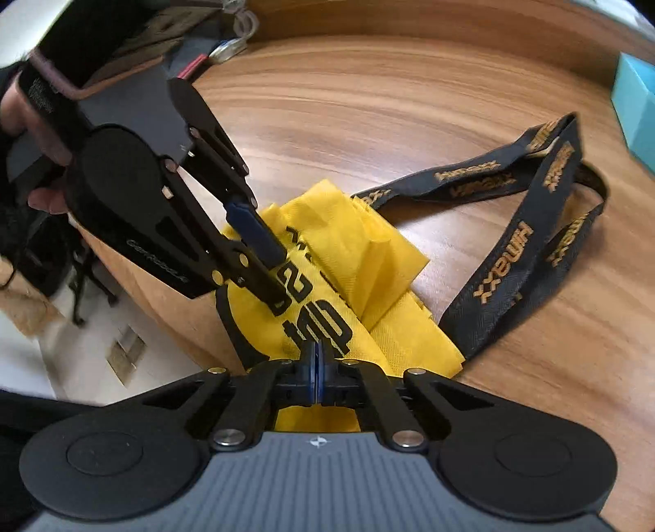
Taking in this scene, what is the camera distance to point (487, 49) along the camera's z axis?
1.274ft

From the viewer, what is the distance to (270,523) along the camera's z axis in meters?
0.040

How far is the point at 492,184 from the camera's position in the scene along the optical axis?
0.943 feet

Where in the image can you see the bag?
(368,262)

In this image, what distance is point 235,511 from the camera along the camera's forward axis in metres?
0.042

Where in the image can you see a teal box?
(636, 107)

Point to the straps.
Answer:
[515,262]

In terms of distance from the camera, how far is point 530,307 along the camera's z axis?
0.730 feet

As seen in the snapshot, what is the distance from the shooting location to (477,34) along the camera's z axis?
37.0cm
